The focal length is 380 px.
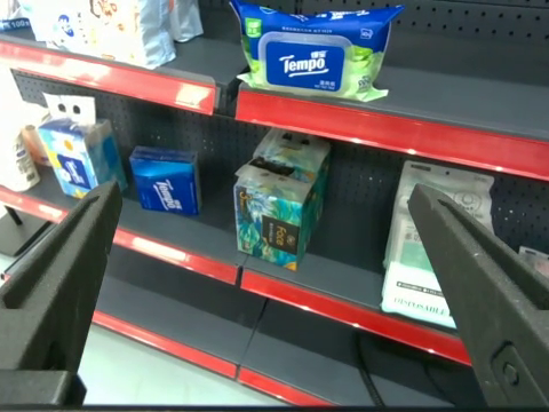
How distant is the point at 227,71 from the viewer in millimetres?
528

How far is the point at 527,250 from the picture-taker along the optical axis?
812 millimetres

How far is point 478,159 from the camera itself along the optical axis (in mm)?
452

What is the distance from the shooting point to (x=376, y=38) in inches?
16.92

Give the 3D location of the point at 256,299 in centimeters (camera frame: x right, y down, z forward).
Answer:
(-5.4, 27.5, 111.0)

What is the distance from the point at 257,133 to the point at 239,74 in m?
0.352

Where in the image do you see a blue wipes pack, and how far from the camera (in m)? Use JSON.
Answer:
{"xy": [315, 52], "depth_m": 0.447}

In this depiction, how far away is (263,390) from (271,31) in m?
0.858

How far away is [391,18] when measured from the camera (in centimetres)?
42.3

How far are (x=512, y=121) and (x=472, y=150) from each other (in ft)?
0.171

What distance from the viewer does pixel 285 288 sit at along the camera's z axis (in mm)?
740

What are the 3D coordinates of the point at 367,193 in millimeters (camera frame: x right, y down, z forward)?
(211, -27, 893)

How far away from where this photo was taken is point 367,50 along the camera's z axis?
1.438 feet

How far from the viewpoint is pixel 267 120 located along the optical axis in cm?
50.5

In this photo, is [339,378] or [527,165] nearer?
[527,165]

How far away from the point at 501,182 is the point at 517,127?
402 millimetres

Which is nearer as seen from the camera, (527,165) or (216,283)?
(527,165)

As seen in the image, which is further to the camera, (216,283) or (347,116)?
(216,283)
